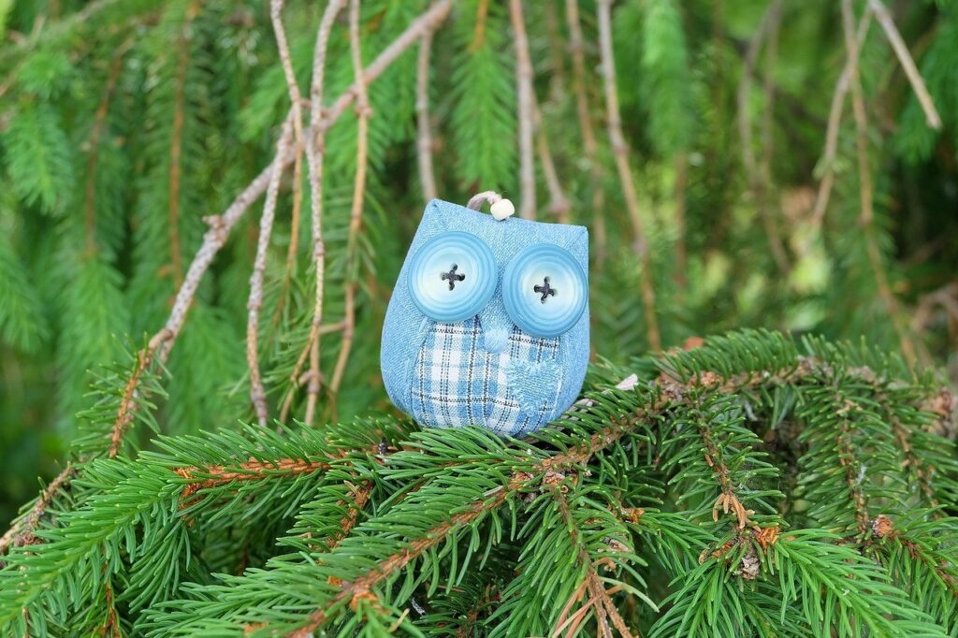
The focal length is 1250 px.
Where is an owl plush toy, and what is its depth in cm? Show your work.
Position in the image: (487, 322)
Edges: (457, 426), (518, 218)
Size in pixels = sqrt((518 - 457)**2 + (426 - 218)**2) = 217 px
Actual size ~ 6.9 cm
Depth = focal length * actual size / size in pixels = 1250 * 6.9 / 217 = 39.7 cm
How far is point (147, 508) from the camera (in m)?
0.370
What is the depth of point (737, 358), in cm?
43.0
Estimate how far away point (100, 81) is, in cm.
57.0
